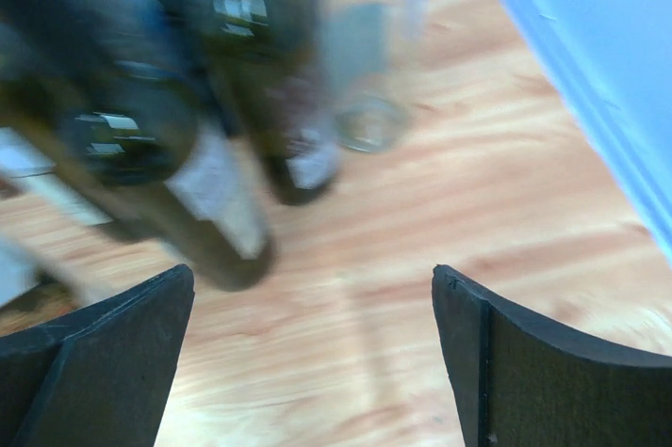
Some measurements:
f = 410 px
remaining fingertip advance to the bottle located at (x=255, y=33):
14.9 centimeters
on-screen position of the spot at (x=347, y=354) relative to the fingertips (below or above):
Below
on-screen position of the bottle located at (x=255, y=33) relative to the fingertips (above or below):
Above
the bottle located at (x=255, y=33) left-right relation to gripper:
Left
